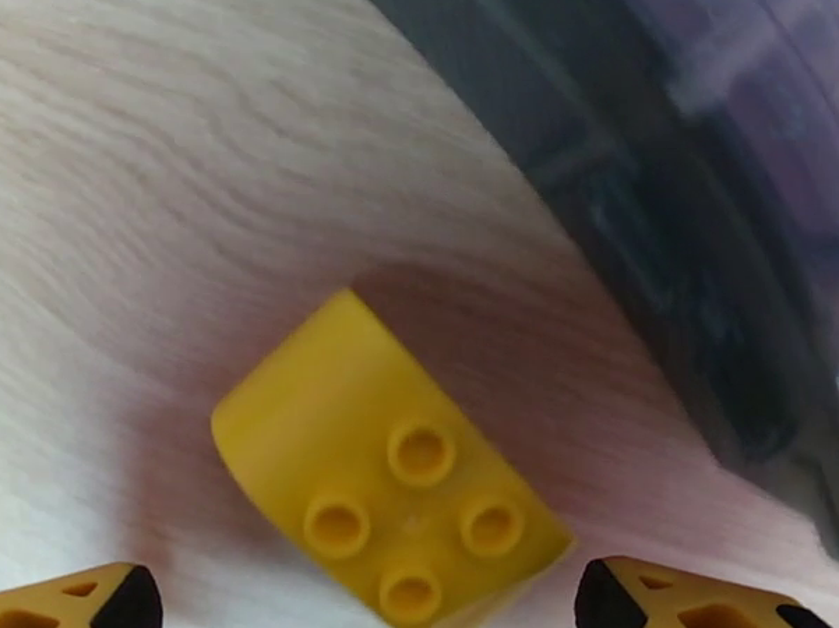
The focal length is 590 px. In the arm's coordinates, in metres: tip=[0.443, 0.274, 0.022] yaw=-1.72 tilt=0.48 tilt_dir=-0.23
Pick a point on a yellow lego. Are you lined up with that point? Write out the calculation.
Yellow lego: at (339, 438)
Going straight down, the gripper lands at: (374, 600)
Gap right in the picture ≈ -0.005 m
Gap up in the picture ≈ 0.031 m
Picture right, in the arm's axes = (cos(yaw), sin(yaw)) = (cos(-1.72), sin(-1.72)) = (-0.149, -0.989)
Picture up, in the arm's axes = (-sin(yaw), cos(yaw)) = (0.989, -0.149)
Move = gap right × picture right + gap up × picture up = -0.005 × (-0.149, -0.989) + 0.031 × (0.989, -0.149) = (0.031, 0.000) m
Goal = tip + move = (0.443, 0.274) + (0.031, 0.000) = (0.474, 0.274) m
Length of the move = √(0.031² + 0.000²) = 0.031 m
Lined up (within 0.02 m)? 0.031 ≥ 0.02, so no
